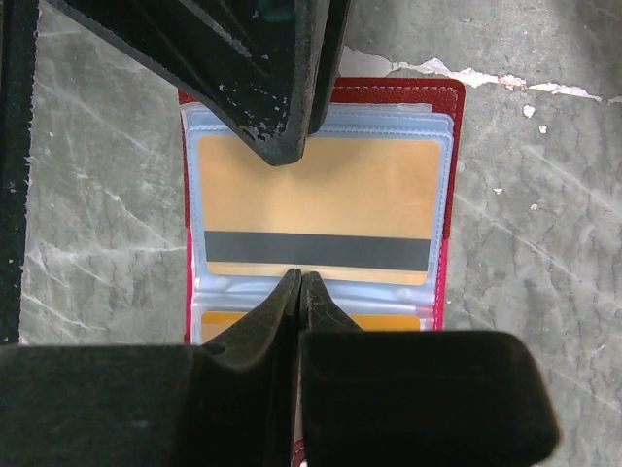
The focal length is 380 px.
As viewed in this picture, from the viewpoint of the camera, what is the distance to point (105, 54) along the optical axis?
0.150 m

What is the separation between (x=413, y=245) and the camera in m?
0.141

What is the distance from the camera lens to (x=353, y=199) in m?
0.139

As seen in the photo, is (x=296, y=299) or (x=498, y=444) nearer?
(x=498, y=444)

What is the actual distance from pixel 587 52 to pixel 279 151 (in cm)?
11.9

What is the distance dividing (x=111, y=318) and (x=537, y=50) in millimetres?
201

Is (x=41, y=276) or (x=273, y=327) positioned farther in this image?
(x=41, y=276)

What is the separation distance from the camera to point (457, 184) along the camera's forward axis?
5.74 inches

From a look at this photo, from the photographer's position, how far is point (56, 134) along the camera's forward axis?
0.156 metres

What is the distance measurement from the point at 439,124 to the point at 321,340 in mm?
117

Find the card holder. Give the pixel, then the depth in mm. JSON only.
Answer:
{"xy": [453, 146], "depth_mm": 136}

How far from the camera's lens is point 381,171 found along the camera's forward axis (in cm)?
13.6

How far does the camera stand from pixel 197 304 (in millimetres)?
153

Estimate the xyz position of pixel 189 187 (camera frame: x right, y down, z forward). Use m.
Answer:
(-0.049, -0.016, 0.144)

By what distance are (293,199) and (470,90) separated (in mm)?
77

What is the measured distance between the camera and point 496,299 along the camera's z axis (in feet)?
0.495

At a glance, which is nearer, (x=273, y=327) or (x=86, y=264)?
(x=273, y=327)

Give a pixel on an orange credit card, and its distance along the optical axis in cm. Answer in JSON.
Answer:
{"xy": [320, 185], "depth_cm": 13.9}

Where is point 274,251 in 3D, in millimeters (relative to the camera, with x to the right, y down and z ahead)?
(-17, 8, 146)
